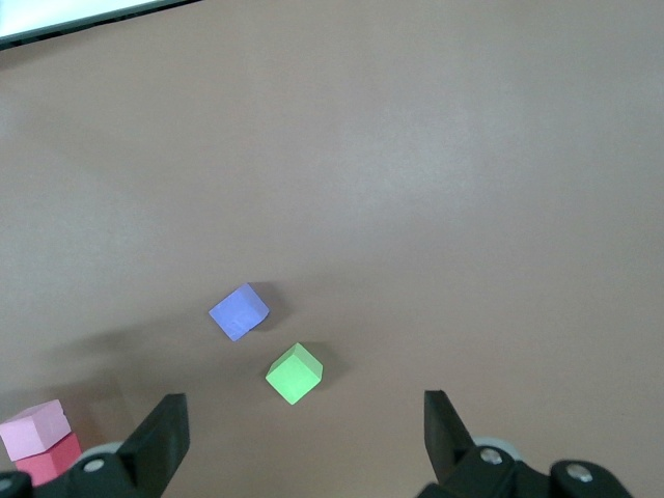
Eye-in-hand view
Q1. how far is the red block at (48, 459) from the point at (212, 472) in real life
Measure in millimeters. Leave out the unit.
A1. 253

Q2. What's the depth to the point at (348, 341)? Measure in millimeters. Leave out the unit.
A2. 656

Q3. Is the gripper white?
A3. No, the gripper's fingers are black.

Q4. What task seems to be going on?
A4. Picking up or stacking blocks

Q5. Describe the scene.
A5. A black gripper with two fingers reaches in from the bottom of the view over a plain beige-grey surface. A blue block and a green block sit apart near the middle, while a light pink block and a reddish-pink block are together at the lower left. A bright, pale panel with a dark edge shows in the top left corner.

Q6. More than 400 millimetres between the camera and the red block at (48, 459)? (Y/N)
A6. Y

